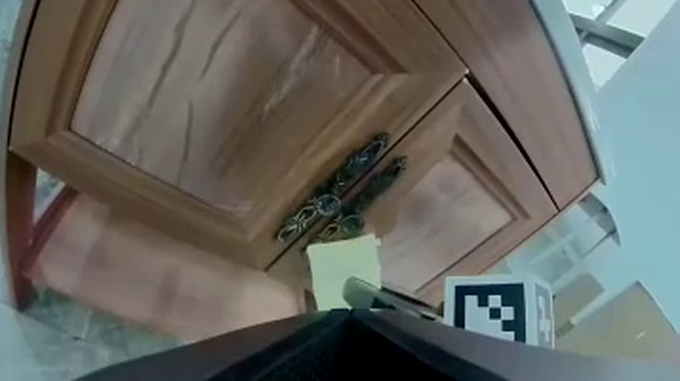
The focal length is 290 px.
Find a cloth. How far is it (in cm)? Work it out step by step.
Location: (341, 273)
Opposite edges: (311, 278), (379, 266)
Span in pixels = √((379 − 311)² + (278 − 266)²) = 69 px
True span ≈ 7.5 cm
Depth = focal length × true span ÷ span in pixels = 290 × 7.5 ÷ 69 = 31.5 cm
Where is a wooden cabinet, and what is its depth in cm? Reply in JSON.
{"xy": [225, 67], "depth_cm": 18.1}
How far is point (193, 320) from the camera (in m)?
0.447
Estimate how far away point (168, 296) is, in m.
0.435
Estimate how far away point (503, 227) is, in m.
0.343
